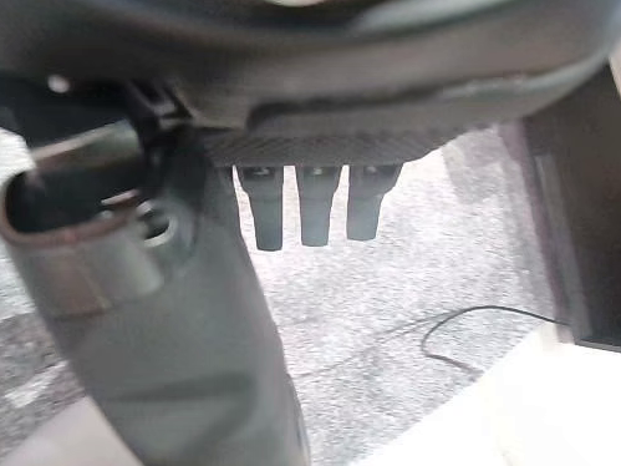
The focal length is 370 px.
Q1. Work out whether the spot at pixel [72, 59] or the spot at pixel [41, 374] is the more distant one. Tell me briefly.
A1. The spot at pixel [41, 374] lies farther out.

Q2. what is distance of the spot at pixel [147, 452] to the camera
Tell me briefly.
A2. The spot at pixel [147, 452] sits about 0.07 m away.

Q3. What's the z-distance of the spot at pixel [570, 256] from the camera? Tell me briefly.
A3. 0.72 m from the camera.

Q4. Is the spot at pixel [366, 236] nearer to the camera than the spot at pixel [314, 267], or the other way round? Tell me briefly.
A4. The spot at pixel [366, 236] is closest.

